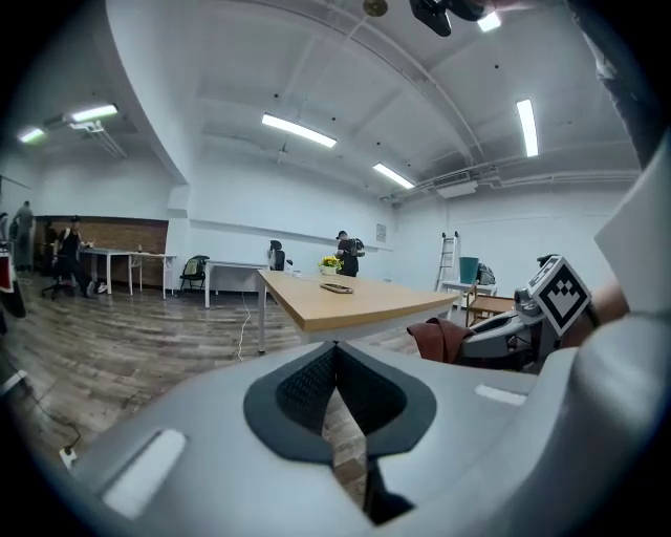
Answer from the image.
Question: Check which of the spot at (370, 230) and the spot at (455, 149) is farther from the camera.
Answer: spot at (370, 230)

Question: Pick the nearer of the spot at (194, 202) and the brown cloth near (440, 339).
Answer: brown cloth near (440, 339)

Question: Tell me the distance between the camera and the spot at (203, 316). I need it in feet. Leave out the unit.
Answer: 5.6

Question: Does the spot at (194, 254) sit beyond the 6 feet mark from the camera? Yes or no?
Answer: yes

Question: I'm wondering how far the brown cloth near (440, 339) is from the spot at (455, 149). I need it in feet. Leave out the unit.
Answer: 13.4

